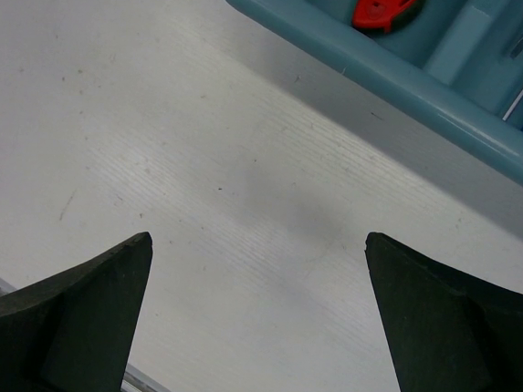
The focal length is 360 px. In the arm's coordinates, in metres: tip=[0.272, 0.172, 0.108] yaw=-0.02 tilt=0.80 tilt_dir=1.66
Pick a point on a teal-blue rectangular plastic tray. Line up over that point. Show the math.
Teal-blue rectangular plastic tray: at (444, 68)
Going straight down, the gripper lands at: (277, 209)
Offset right in the picture ≈ 0.098 m
Offset up in the picture ≈ 0.086 m
Picture right, in the arm's axes = (cos(yaw), sin(yaw)) = (cos(-0.02), sin(-0.02)) = (1.000, -0.020)
Picture up, in the arm's axes = (-sin(yaw), cos(yaw)) = (0.020, 1.000)
Move = offset right × picture right + offset up × picture up = 0.098 × (1.000, -0.020) + 0.086 × (0.020, 1.000) = (0.100, 0.084) m
New position = tip + move = (0.272, 0.172) + (0.100, 0.084) = (0.372, 0.256) m
Length of the move = √(0.100² + 0.084²) = 0.131 m
Lined up before moving (within 0.02 m)? 0.131 ≥ 0.02, so no
